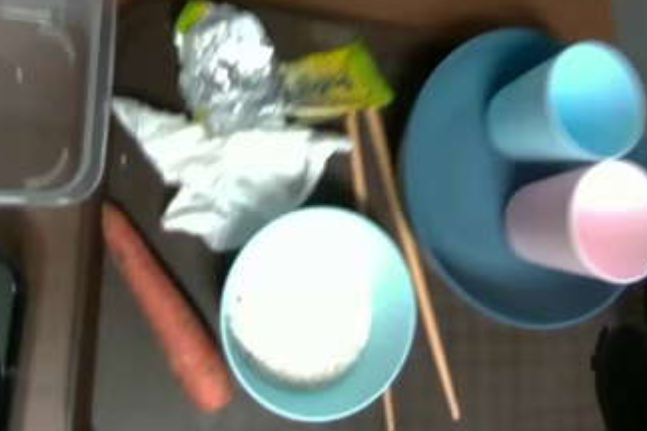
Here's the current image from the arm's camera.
The TCP must translate sideways to align with the orange carrot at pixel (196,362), by six centimetres to the left.
From where the picture was taken, the pink cup is about forty-one centimetres away.
Seen from the wrist camera, the pink cup is offset from the fingertips by eighteen centimetres to the right.
From the wrist cam's viewpoint, getting the tool on the orange carrot means going down.
